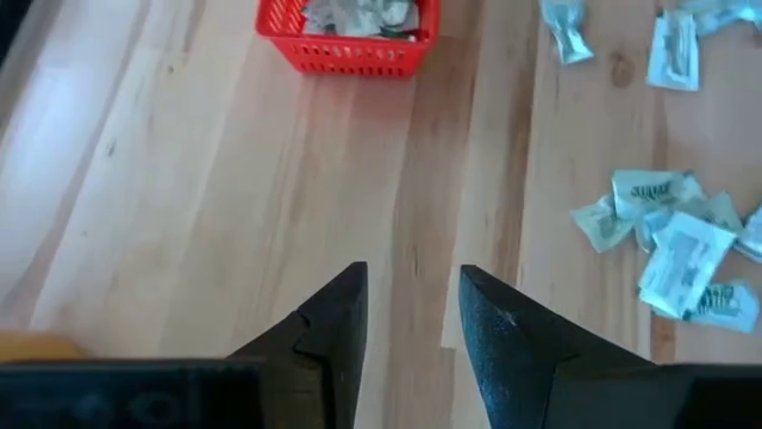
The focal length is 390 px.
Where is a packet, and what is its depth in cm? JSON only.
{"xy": [694, 243], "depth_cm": 24.2}
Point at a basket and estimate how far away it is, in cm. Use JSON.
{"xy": [318, 54], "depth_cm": 25.6}
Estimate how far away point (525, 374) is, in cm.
6.9
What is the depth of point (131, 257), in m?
0.255
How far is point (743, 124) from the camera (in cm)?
27.7
